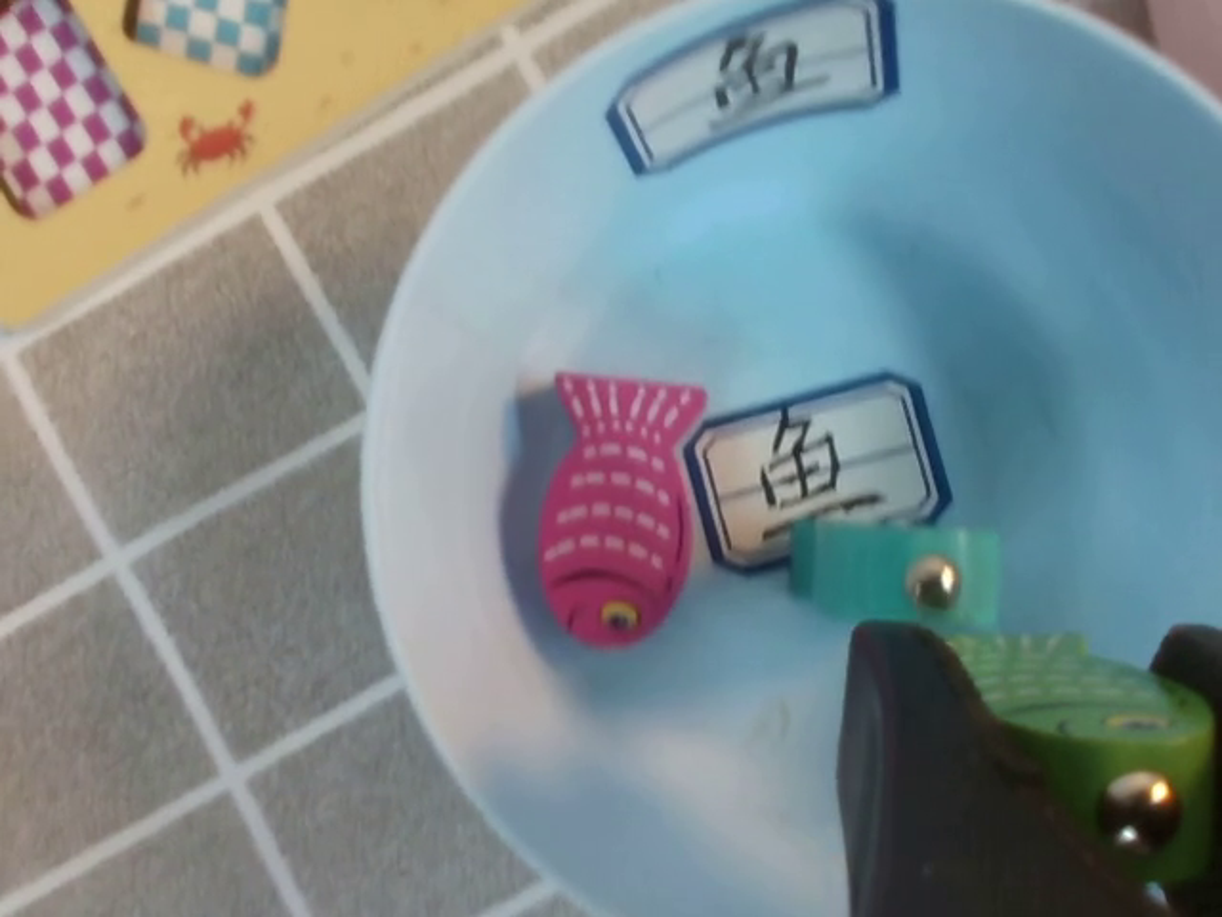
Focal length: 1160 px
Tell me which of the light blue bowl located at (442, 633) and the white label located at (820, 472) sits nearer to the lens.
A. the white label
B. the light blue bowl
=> B.
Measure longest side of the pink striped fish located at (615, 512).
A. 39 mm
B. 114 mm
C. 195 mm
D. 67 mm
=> A.
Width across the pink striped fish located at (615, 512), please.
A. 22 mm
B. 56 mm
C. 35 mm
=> A.
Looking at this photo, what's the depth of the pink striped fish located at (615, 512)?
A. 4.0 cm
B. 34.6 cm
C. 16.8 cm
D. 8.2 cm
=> C.
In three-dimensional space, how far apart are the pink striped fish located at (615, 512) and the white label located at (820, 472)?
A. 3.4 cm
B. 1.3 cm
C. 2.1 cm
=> A.
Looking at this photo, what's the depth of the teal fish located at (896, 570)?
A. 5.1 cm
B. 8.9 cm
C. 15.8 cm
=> C.
